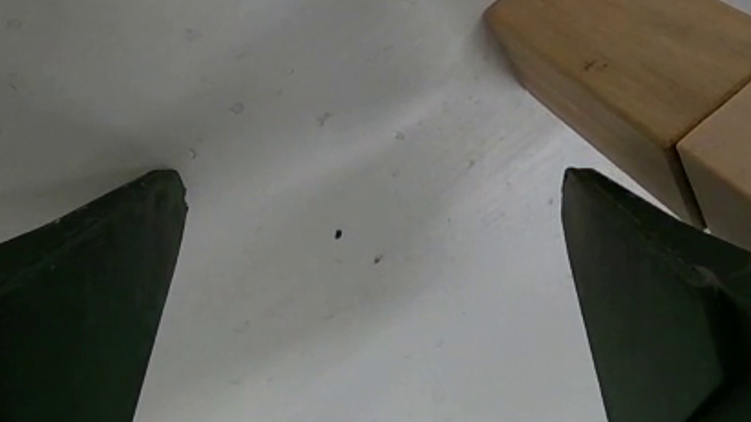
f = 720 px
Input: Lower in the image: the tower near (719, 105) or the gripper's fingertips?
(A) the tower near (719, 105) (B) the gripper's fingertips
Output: (B) the gripper's fingertips
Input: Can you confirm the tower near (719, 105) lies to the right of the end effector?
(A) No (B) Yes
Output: (B) Yes
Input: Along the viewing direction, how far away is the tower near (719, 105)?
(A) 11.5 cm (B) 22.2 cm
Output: (A) 11.5 cm
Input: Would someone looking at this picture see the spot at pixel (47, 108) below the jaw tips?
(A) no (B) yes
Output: (A) no
